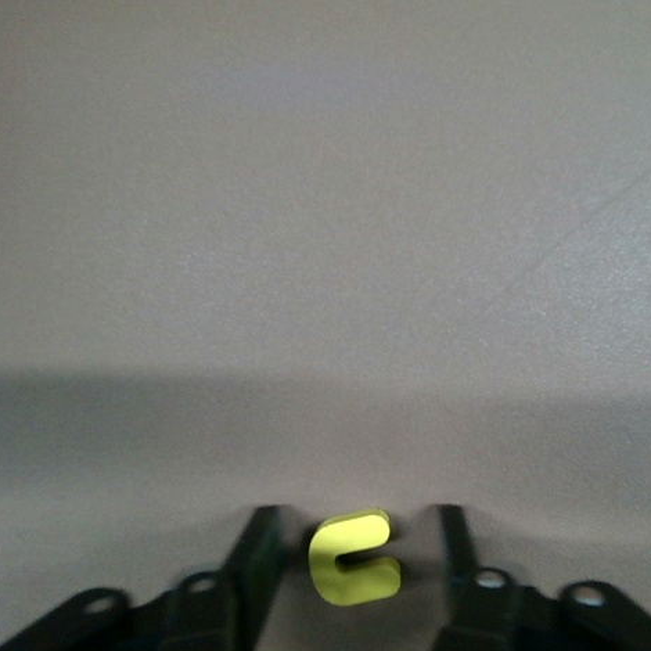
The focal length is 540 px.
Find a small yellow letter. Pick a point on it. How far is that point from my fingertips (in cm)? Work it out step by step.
Where the fingertips would meet: pixel (358, 529), depth ~ 16.4 cm
Small yellow letter: pixel (345, 533), depth ~ 15.0 cm
Ahead = object depth - fingertip depth = 15.0 - 16.4 = -1.4 cm
Right of the fingertips ~ -0.3 cm
Down from the fingertips ~ -0.4 cm
Straight-line distance = sqrt(ahead**2 + right**2 + down**2) = sqrt((-1.4)**2 + (-0.3)**2 + (-0.4)**2) = 1.5 cm
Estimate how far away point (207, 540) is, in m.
0.16
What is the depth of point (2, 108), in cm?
16.8
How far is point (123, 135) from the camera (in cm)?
16.7
